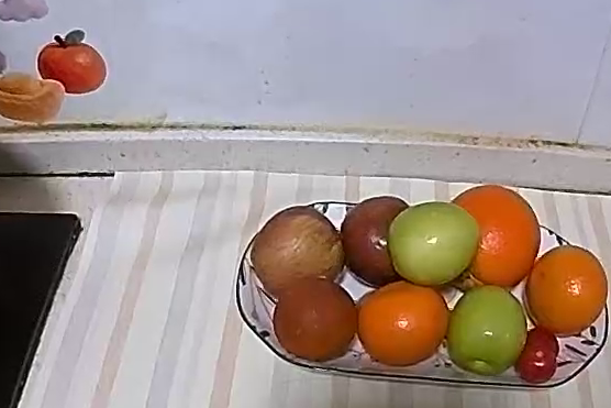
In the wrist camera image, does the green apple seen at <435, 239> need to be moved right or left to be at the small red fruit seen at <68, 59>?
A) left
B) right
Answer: A)
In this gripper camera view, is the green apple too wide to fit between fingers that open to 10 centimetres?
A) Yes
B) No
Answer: B)
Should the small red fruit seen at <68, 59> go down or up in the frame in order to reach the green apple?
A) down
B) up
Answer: A)
